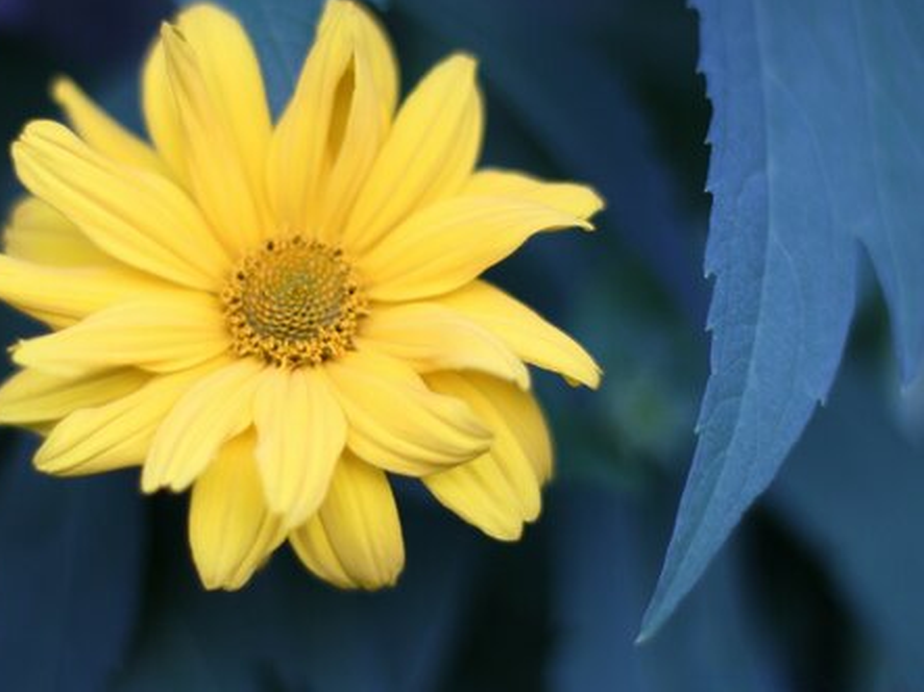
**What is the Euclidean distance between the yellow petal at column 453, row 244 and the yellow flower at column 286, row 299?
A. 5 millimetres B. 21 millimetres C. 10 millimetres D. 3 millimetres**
B

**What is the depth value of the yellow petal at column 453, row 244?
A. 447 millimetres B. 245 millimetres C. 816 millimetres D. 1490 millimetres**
B

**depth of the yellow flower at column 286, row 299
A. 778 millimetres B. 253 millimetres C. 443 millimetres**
B

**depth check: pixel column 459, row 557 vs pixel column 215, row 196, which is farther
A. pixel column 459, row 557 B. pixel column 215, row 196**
A

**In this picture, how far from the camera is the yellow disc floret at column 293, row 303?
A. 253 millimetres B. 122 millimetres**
A

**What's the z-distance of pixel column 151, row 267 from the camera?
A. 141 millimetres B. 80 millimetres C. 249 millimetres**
C

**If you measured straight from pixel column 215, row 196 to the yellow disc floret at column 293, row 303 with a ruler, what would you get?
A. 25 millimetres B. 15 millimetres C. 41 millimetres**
B

